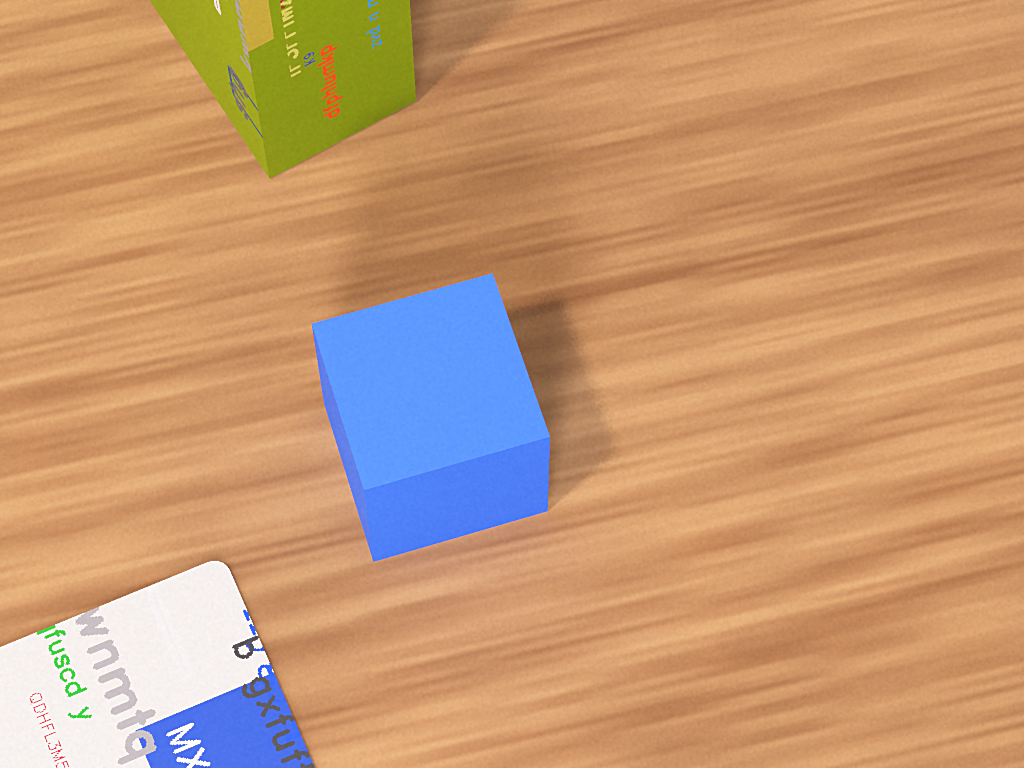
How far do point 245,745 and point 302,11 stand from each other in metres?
0.137

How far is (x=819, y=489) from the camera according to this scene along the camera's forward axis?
1.654 ft

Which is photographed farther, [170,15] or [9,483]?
[170,15]

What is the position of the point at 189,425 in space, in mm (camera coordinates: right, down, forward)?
(-63, 8, 510)

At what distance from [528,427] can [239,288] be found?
0.082 meters

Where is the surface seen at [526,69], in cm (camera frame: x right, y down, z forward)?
(0.3, -6.6, 54.5)

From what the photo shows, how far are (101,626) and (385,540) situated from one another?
0.056 meters

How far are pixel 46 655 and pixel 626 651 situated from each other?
10.9 centimetres

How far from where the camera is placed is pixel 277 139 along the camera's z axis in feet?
1.713

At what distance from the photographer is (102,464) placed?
50.7 cm

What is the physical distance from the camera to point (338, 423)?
485 millimetres

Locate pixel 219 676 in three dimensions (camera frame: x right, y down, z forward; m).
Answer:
(-0.055, 0.055, 0.487)

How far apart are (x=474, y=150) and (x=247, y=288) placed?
0.055m

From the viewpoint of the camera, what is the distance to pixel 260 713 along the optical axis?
484 millimetres

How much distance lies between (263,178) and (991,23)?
0.157 meters

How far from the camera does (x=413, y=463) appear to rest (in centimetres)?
46.8

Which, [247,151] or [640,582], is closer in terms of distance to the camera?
[640,582]

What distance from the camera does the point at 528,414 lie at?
18.60 inches

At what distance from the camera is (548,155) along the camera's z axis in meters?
0.536

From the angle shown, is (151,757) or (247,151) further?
(247,151)

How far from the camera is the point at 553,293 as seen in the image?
0.523m
